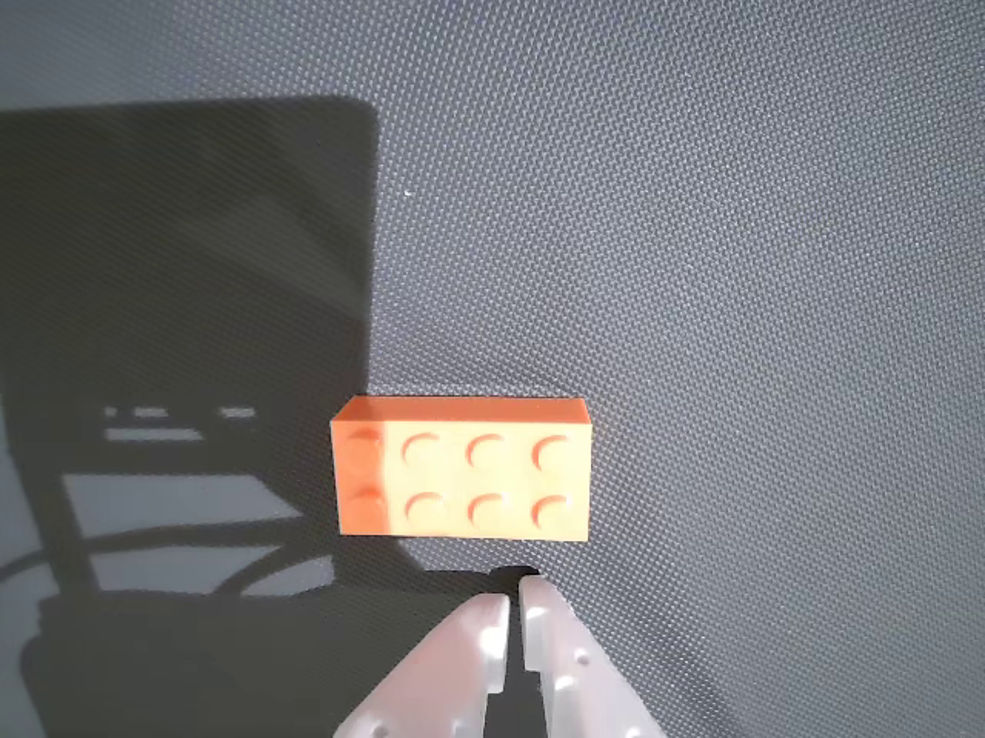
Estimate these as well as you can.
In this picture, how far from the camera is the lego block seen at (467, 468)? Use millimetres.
about 75 millimetres

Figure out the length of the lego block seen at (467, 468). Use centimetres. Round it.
about 4 centimetres

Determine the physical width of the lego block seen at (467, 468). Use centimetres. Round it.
about 2 centimetres

